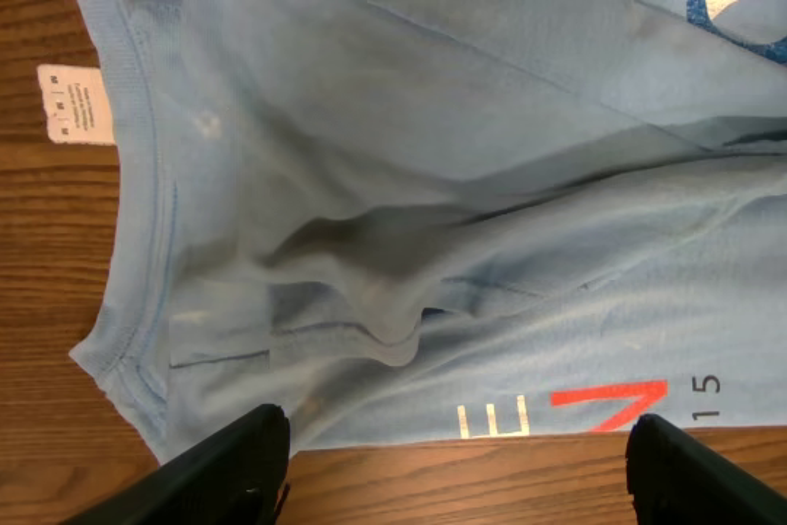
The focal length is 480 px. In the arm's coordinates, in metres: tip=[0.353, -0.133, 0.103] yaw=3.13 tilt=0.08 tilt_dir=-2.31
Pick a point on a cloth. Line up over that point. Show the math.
Cloth: at (462, 225)
Spot straight below the gripper: (446, 255)
Error right in the image ≈ 0.007 m
Error up in the image ≈ 0.011 m
Image right, in the arm's axes = (cos(yaw), sin(yaw)) = (cos(3.13), sin(3.13)) = (-1.000, 0.012)
Image up, in the arm's axes = (-sin(yaw), cos(yaw)) = (-0.012, -1.000)
Move = error right × image right + error up × image up = 0.007 × (-1.000, 0.012) + 0.011 × (-0.012, -1.000) = (-0.007, -0.011) m
Goal = tip + move = (0.353, -0.133) + (-0.007, -0.011) = (0.346, -0.144) m
Distance to move = √((-0.007)² + (-0.011)²) = 0.013 m
Lined up to begin with (within 0.02 m)? 0.013 < 0.02, so yes
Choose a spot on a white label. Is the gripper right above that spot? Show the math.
White label: at (79, 121)
Spot straight below the gripper: (446, 255)
Error right in the image ≈ -0.134 m
Error up in the image ≈ 0.049 m
Image right, in the arm's axes = (cos(yaw), sin(yaw)) = (cos(3.13), sin(3.13)) = (-1.000, 0.012)
Image up, in the arm's axes = (-sin(yaw), cos(yaw)) = (-0.012, -1.000)
Move = error right × image right + error up × image up = -0.134 × (-1.000, 0.012) + 0.049 × (-0.012, -1.000) = (0.133, -0.051) m
Goal = tip + move = (0.353, -0.133) + (0.133, -0.051) = (0.486, -0.184) m
Distance to move = √(0.133² + (-0.051)²) = 0.142 m
Lined up (within 0.02 m)? 0.142 ≥ 0.02, so no
